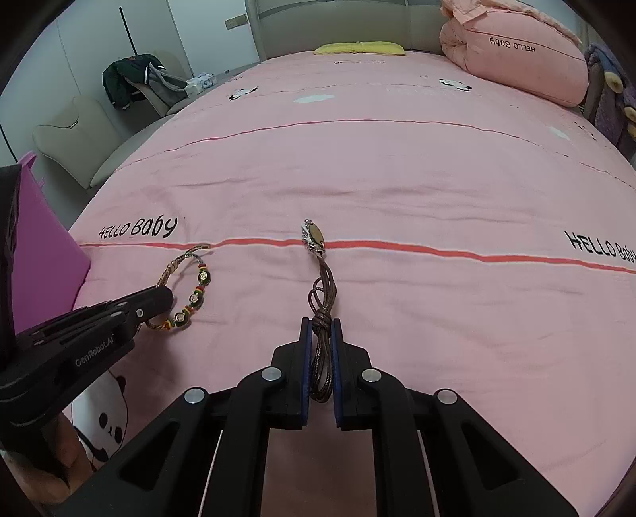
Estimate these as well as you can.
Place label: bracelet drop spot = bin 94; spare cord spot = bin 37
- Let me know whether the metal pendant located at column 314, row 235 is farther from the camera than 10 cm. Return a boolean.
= True
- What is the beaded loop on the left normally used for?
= It looks like a bracelet, which is normally worn around the wrist as jewellery.
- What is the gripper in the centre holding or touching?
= A bundled brown cord with a metal pendant
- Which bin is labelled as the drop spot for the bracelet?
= The bracelet drop spot is bin 94.
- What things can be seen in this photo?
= There is a bed with a pink sheet, a beaded bracelet, a brown cord with a metal pendant, two black grippers, a pink pillow, a yellow item, chairs and a purple object.
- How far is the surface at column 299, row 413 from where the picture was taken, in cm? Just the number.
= 6.3
